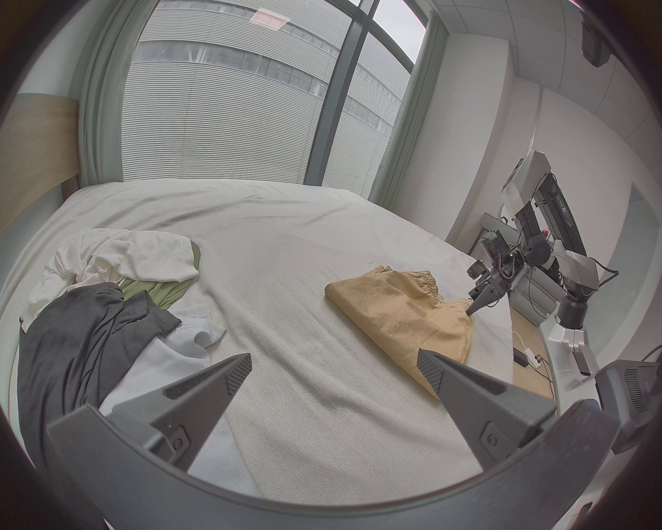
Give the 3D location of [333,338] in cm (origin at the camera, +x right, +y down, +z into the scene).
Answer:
(0.5, 10.6, 24.9)

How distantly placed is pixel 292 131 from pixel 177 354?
147.4 cm

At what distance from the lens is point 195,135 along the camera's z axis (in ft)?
2.437

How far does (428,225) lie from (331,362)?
80.91 inches

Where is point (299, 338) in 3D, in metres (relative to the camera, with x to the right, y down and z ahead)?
(-0.043, 0.100, 0.233)

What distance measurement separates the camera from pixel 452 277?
0.545 m

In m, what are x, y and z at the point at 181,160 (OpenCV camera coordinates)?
(-0.875, -0.616, 0.768)

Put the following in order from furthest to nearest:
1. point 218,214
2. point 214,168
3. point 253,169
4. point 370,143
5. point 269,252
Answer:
1. point 370,143
2. point 253,169
3. point 214,168
4. point 218,214
5. point 269,252

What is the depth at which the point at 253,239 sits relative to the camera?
1.323 ft

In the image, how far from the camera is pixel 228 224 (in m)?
0.426

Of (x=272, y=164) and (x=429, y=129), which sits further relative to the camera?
(x=429, y=129)

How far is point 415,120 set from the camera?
4.753 feet

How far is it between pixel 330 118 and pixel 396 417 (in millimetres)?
1627

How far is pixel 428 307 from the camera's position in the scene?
1.128ft

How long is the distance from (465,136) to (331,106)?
1.408 m

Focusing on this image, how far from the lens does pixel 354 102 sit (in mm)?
1165

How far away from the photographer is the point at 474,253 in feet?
6.504

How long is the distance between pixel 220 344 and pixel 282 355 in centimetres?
7.9

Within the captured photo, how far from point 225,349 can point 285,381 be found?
0.082 meters

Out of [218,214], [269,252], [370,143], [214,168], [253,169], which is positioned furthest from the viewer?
[370,143]

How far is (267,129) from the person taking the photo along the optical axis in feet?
3.299

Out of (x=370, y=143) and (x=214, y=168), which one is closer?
(x=214, y=168)

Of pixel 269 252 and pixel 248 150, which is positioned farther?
pixel 248 150
